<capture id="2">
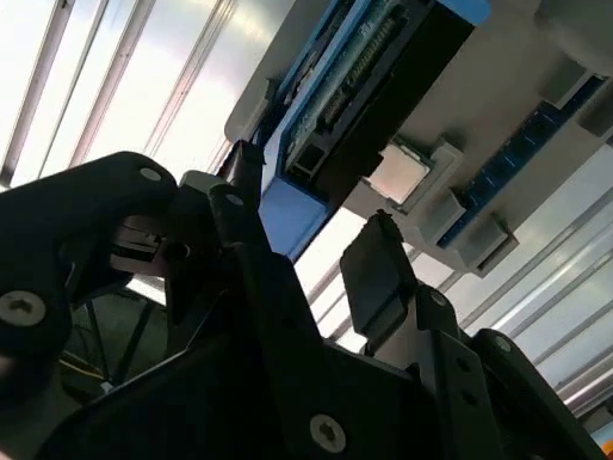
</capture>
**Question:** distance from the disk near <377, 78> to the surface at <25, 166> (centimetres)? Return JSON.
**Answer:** {"answer_cm": 28.3}

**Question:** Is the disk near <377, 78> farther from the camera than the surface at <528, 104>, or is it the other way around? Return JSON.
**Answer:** {"answer": "surface at <528, 104>"}

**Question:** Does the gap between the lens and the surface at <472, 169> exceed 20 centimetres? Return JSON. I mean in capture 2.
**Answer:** {"answer": true}

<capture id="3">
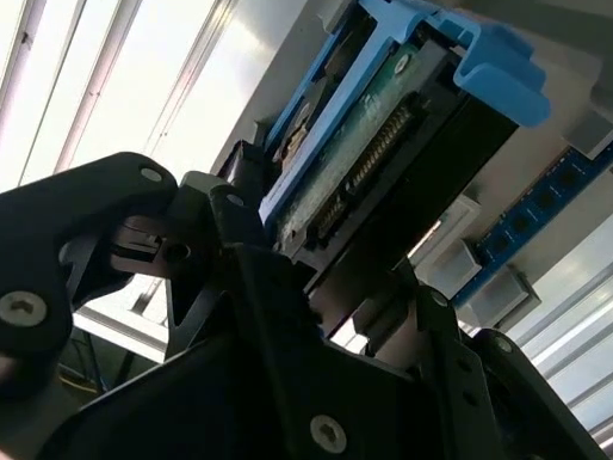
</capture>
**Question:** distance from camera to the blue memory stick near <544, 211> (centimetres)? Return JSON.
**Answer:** {"answer_cm": 25.4}

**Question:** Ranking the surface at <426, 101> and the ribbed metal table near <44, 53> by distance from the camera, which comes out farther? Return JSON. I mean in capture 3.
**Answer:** {"answer": "ribbed metal table near <44, 53>"}

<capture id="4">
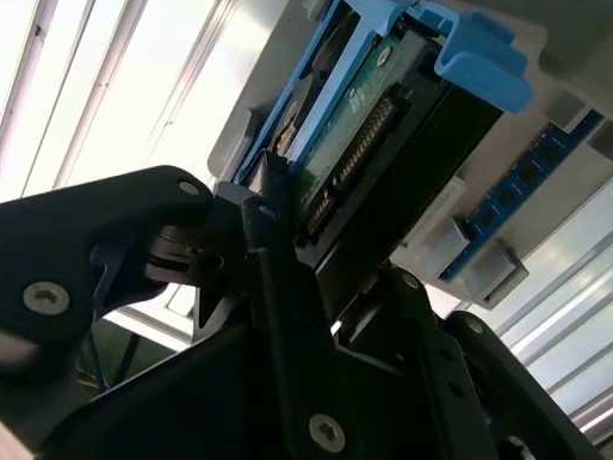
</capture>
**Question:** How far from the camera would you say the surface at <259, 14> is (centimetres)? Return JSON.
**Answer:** {"answer_cm": 24.4}

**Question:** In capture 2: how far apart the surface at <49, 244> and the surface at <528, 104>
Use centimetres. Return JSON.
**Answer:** {"answer_cm": 29.2}

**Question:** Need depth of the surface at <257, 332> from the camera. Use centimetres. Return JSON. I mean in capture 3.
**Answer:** {"answer_cm": 7.6}

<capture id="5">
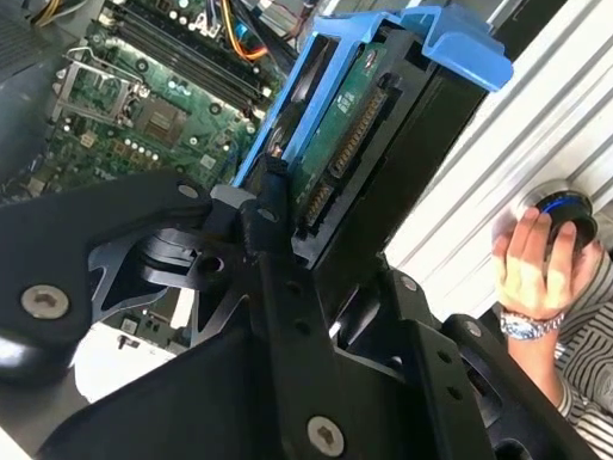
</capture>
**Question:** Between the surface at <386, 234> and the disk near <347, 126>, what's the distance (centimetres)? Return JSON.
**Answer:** {"answer_cm": 2.9}

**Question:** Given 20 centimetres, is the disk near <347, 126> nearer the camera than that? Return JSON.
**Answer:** {"answer": true}

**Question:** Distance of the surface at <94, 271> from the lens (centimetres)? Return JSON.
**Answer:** {"answer_cm": 9.1}

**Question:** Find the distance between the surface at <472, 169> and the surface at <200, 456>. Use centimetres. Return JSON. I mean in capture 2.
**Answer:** {"answer_cm": 28.9}

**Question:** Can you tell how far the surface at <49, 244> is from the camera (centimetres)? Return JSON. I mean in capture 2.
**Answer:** {"answer_cm": 7.3}

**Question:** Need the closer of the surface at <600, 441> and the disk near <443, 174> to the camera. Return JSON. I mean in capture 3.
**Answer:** {"answer": "disk near <443, 174>"}

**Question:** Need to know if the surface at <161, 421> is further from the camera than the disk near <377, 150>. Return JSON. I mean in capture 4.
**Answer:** {"answer": false}

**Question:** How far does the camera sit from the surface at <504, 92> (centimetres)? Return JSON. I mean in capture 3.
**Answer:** {"answer_cm": 8.4}

